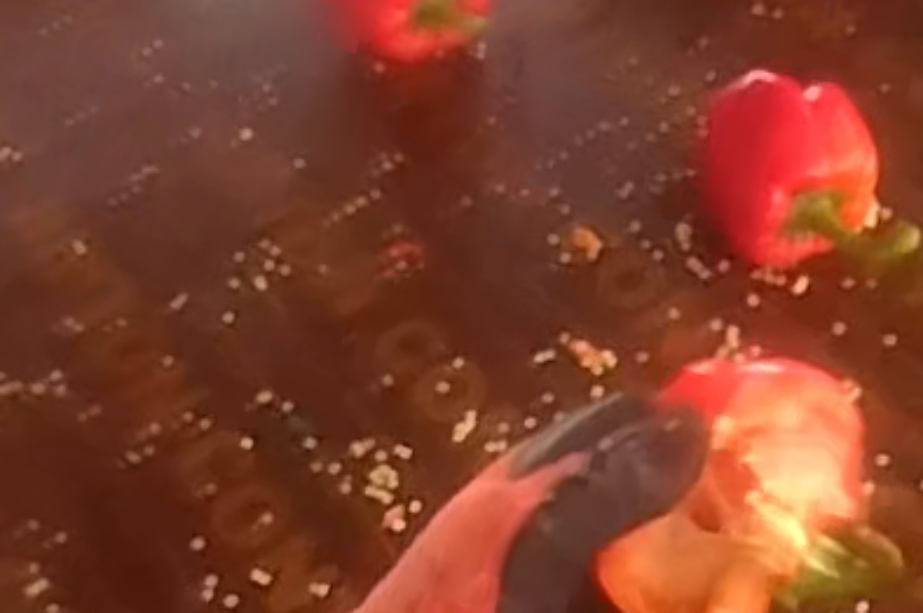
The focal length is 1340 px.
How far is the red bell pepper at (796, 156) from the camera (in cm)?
59.7
